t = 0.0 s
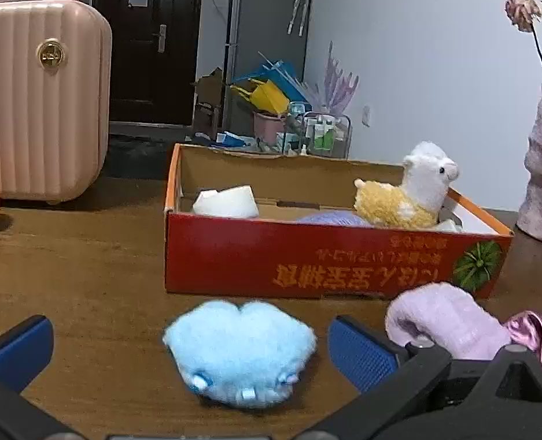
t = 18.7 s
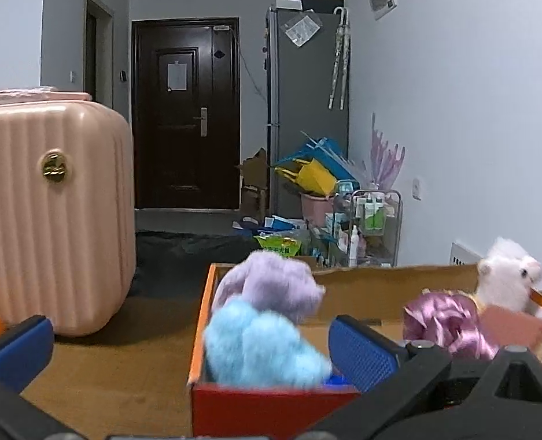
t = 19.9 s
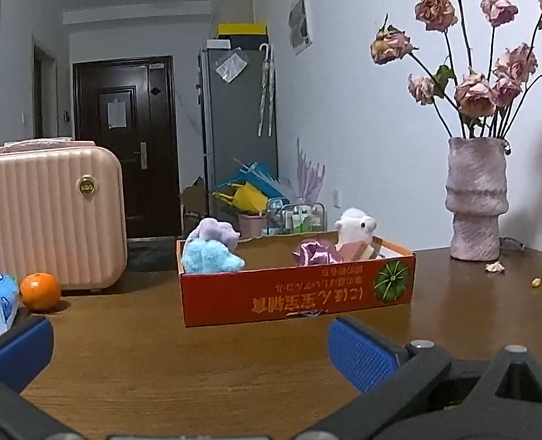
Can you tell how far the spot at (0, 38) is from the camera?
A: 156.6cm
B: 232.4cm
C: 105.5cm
B: 232.4cm
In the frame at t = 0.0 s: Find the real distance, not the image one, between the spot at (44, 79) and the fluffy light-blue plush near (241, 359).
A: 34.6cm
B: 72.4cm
A: 34.6cm
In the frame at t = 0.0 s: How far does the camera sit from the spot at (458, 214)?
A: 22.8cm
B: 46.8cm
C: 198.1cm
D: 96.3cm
B: 46.8cm
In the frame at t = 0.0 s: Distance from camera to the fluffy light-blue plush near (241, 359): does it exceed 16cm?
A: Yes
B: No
A: Yes
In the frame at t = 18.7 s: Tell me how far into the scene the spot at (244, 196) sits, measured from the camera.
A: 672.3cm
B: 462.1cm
B: 462.1cm
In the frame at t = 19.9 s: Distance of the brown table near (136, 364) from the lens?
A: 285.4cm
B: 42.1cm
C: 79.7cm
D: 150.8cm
B: 42.1cm
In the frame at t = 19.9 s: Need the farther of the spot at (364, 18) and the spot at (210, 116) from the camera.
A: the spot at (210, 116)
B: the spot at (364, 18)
A: the spot at (210, 116)
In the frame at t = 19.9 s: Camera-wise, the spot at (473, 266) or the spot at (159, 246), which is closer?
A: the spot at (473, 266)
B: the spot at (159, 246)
A: the spot at (473, 266)
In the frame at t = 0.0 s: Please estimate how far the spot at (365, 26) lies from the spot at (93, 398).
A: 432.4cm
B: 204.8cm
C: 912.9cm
B: 204.8cm
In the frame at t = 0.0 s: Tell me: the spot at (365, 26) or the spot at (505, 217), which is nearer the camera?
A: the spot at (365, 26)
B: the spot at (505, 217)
B: the spot at (505, 217)
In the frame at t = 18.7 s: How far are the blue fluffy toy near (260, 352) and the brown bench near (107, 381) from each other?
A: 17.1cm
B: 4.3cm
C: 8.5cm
A: 17.1cm
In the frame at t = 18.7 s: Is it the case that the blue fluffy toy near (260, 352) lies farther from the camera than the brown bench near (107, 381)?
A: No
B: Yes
A: No
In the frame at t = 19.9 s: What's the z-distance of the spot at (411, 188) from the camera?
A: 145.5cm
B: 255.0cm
A: 145.5cm
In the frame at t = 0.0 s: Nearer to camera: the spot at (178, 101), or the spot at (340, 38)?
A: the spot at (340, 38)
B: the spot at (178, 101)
A: the spot at (340, 38)
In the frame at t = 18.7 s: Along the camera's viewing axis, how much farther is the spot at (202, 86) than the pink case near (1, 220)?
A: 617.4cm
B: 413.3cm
B: 413.3cm
